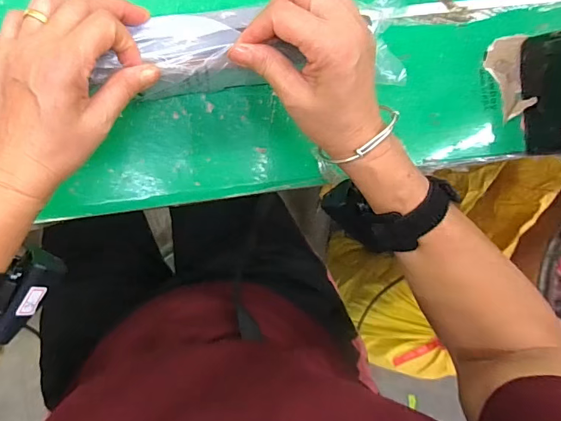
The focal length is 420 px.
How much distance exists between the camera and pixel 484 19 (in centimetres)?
43.1

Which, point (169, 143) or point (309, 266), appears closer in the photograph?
point (169, 143)

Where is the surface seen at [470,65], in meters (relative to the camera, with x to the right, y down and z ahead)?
(0.183, -0.145, 0.436)

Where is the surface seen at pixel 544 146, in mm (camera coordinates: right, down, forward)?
(252, -64, 444)

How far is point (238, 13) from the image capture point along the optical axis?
1.034 feet

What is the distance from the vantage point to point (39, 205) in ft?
0.867

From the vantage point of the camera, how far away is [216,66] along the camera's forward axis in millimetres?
315

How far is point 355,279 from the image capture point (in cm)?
90.3

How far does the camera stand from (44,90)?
0.236 metres

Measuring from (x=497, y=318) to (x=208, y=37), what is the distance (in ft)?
0.964

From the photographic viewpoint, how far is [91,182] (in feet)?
1.202

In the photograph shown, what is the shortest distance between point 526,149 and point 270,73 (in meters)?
0.302

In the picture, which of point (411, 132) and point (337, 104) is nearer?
point (337, 104)

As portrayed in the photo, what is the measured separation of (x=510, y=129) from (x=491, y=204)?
1.044 ft

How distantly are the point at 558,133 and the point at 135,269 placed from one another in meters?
0.485

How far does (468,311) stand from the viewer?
33.1cm

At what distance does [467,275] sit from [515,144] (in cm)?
19.6

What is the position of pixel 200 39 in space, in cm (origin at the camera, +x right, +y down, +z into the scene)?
(-6.3, -13.1, 30.9)

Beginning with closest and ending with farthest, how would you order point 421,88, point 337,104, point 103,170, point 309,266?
point 337,104 → point 103,170 → point 421,88 → point 309,266

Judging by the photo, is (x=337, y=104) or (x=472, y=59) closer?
(x=337, y=104)

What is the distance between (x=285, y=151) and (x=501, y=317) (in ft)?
0.710

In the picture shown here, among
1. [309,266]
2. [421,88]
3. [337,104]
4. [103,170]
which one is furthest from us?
[309,266]

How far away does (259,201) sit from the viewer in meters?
0.509
